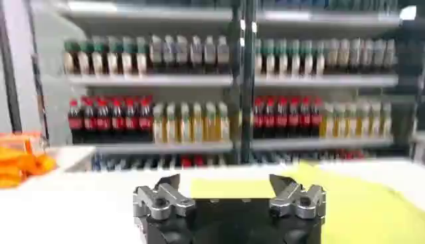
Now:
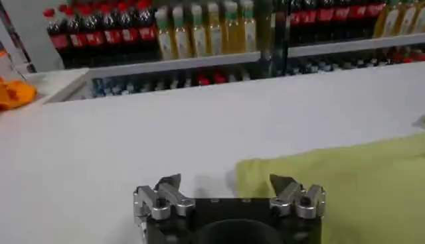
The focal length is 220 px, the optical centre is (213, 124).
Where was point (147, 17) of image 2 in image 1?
[146, 110]
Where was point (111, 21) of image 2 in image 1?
[119, 111]
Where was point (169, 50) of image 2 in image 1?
[160, 136]
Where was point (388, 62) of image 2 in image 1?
[336, 158]
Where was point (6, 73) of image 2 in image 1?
[37, 149]
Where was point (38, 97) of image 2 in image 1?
[55, 168]
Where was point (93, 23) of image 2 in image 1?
[105, 112]
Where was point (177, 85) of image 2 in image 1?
[163, 165]
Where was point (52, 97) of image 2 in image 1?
[67, 168]
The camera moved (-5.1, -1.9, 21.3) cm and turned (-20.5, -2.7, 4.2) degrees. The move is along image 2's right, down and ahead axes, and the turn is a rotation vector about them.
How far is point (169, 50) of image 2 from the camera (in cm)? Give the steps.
Same point in image 1: (160, 136)
Lens distortion: small
With the camera's turn undone = (160, 136) rotated by (20.5, 2.7, -4.2) degrees = (167, 59)
Shift in y = 59 - 50 = 9 px, too small to triangulate
Depth ≈ 94.2 cm
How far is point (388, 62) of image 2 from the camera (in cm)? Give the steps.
Same point in image 1: (336, 158)
Lens distortion: small
With the camera's turn undone = (336, 158) rotated by (20.5, 2.7, -4.2) degrees = (352, 68)
Shift in x = 352 - 388 = -36 px
Pixels from centre = 352 - 213 = 139 px
Depth = (focal length · move right - pixels from centre · move ahead) / shift = (220 · (-5.1) - 139 · 21.3) / (-36) = (-1122 - 2960.7) / (-36) = -4082.7 / (-36) = 113.4 cm
